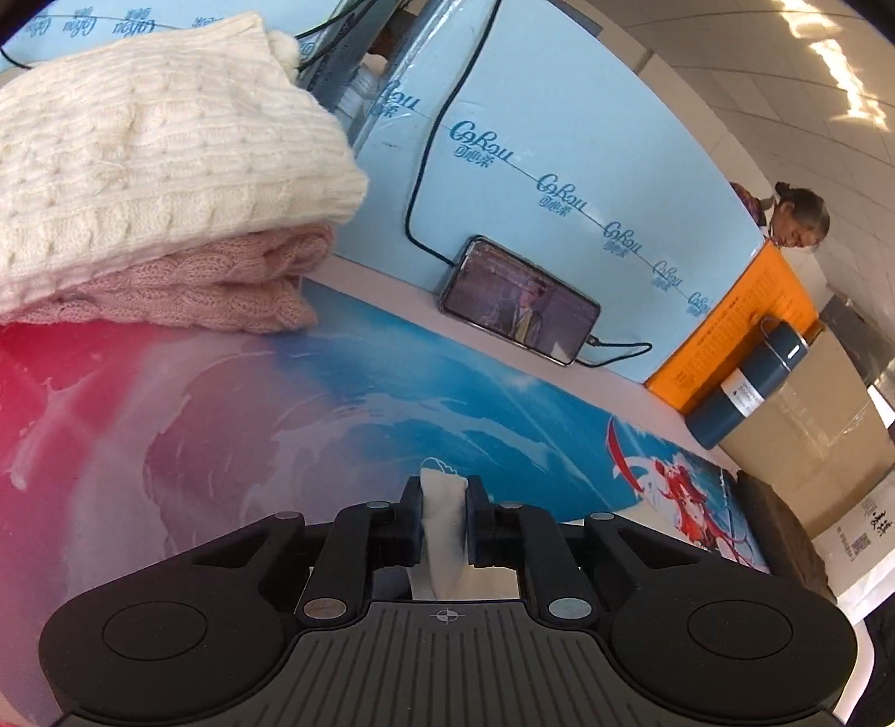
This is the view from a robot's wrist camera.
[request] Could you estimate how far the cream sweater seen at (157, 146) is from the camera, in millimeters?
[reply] Somewhere near 127 mm.
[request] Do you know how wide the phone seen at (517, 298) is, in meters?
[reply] Close to 0.075 m.
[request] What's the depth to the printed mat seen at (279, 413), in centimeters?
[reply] It's about 18.8 cm away.
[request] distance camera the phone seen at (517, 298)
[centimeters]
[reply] That's 38.0 cm.
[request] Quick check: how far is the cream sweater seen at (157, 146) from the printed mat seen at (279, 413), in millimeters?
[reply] Roughly 141 mm in a straight line.
